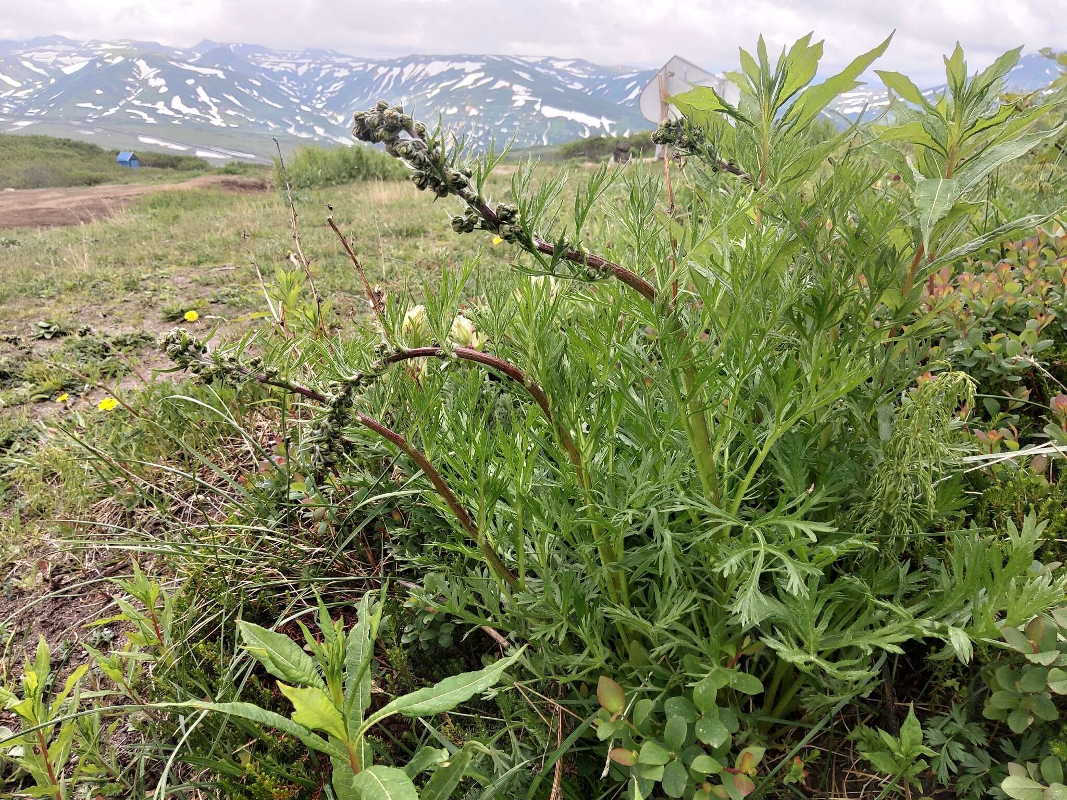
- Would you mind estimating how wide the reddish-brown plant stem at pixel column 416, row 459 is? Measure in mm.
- 6 mm
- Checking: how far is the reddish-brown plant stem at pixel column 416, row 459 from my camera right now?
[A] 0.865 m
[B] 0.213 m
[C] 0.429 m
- [C] 0.429 m
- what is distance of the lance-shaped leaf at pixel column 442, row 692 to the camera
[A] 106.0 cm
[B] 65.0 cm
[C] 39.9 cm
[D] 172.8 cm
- [C] 39.9 cm
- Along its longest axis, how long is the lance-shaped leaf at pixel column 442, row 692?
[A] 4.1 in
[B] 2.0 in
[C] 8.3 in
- [A] 4.1 in
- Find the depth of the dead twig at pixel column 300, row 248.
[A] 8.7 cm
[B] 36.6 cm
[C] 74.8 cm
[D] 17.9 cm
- [C] 74.8 cm
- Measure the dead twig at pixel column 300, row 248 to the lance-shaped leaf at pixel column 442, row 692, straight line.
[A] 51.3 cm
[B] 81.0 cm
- [A] 51.3 cm
